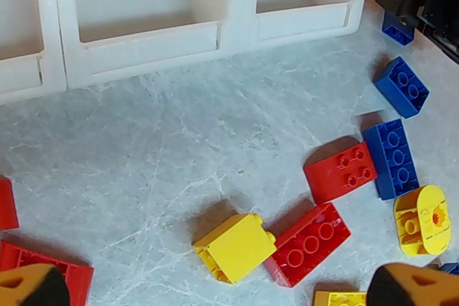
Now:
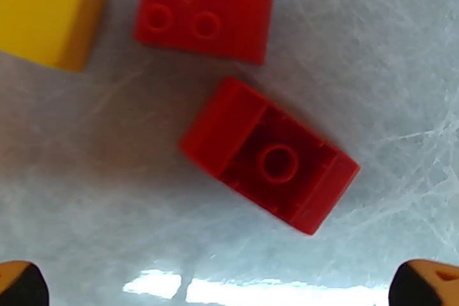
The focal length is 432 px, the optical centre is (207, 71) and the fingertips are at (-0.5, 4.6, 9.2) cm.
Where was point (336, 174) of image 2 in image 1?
[73, 276]
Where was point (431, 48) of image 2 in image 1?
[119, 181]
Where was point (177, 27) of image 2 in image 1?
out of view
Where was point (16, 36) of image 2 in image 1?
out of view
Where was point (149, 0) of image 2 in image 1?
out of view
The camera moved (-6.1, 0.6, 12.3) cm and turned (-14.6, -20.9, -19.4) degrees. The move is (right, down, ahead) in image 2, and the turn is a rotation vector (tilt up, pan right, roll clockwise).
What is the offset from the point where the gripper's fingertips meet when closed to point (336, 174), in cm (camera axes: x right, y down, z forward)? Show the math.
In image 1: (73, 276)
Lens distortion: too large to triangulate
Depth by eye ≈ 14.2 cm
Right of the camera ≈ 4.5 cm
Down from the camera ≈ 3.6 cm
Offset = (right, down, depth) - fingertips = (4.5, 3.6, 14.2) - (-0.5, 4.6, 9.2) = (5.0, -1.0, 5.0) cm
Would the fingertips close on that exact spot? no
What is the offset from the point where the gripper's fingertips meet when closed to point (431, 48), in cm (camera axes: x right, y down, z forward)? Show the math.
In image 1: (119, 181)
Lens distortion: too large to triangulate
Depth by eye ≈ 16.7 cm
Right of the camera ≈ 9.7 cm
Down from the camera ≈ -1.0 cm
Offset = (right, down, depth) - fingertips = (9.7, -1.0, 16.7) - (-0.5, 4.6, 9.2) = (10.2, -5.6, 7.5) cm
Would the fingertips close on that exact spot? no
